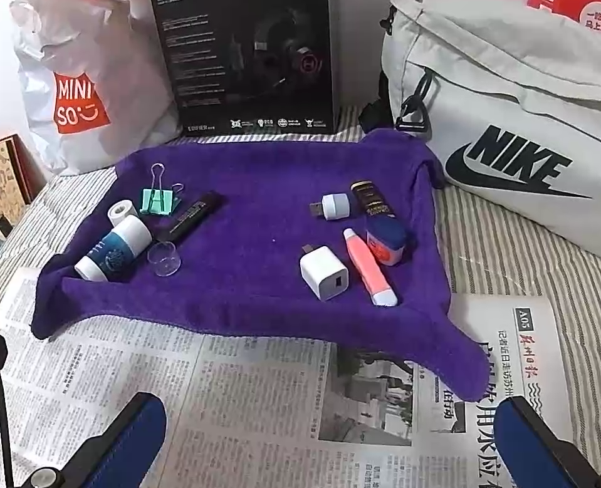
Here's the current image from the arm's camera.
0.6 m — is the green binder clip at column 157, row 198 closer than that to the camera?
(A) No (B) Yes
B
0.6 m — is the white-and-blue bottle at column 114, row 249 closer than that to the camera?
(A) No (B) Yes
B
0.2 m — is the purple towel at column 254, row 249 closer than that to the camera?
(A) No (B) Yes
A
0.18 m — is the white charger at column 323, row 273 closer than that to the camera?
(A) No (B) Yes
A
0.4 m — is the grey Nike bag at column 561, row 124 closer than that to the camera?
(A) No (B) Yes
B
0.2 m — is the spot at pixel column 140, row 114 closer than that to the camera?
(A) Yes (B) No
B
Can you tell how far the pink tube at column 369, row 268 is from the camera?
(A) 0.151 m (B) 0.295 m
B
